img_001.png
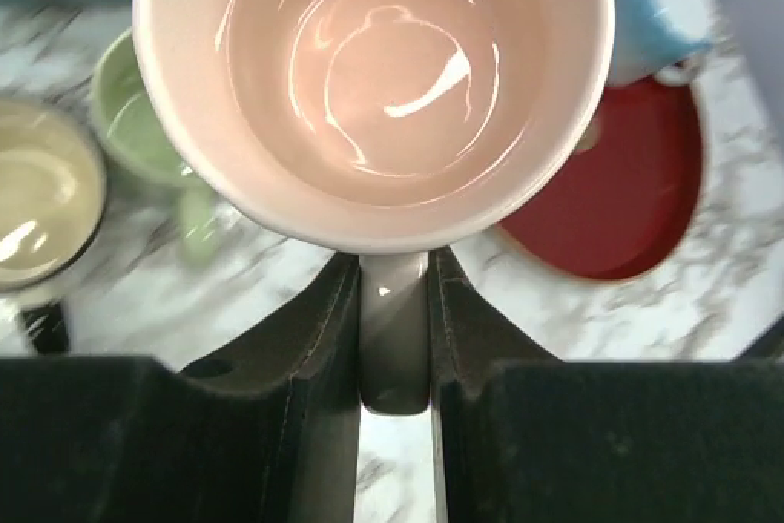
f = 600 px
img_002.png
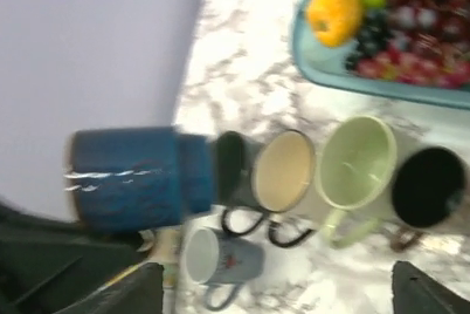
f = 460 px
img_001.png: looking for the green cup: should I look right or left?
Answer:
Left
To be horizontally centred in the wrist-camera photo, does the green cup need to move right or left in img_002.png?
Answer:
Left
